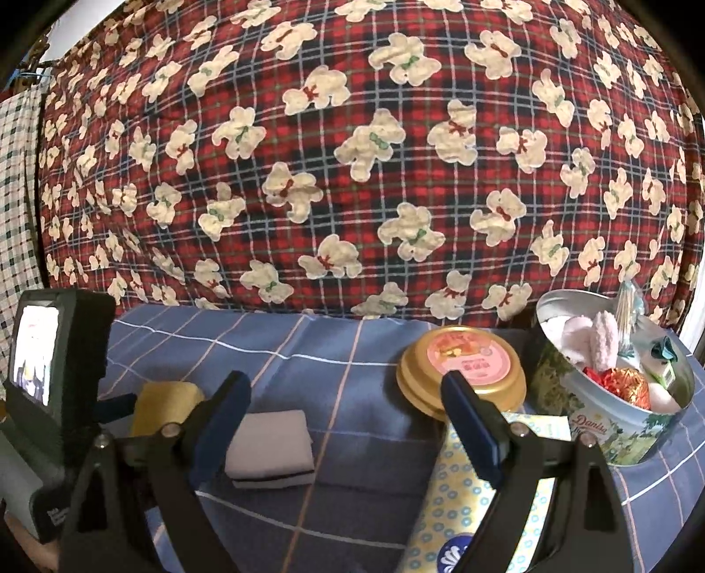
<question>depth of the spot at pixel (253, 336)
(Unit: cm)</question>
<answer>The distance from the camera to the spot at pixel (253, 336) is 34.0 centimetres.</answer>
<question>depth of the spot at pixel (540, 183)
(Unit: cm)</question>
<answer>The distance from the camera to the spot at pixel (540, 183) is 24.1 centimetres.</answer>
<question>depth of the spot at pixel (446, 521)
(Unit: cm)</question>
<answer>The distance from the camera to the spot at pixel (446, 521) is 8.8 centimetres.</answer>
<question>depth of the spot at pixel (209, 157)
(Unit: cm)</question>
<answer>The distance from the camera to the spot at pixel (209, 157) is 27.5 centimetres.</answer>
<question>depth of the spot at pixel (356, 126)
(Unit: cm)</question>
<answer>The distance from the camera to the spot at pixel (356, 126) is 24.5 centimetres.</answer>
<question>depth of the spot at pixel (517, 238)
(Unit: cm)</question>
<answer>The distance from the camera to the spot at pixel (517, 238) is 28.2 centimetres.</answer>
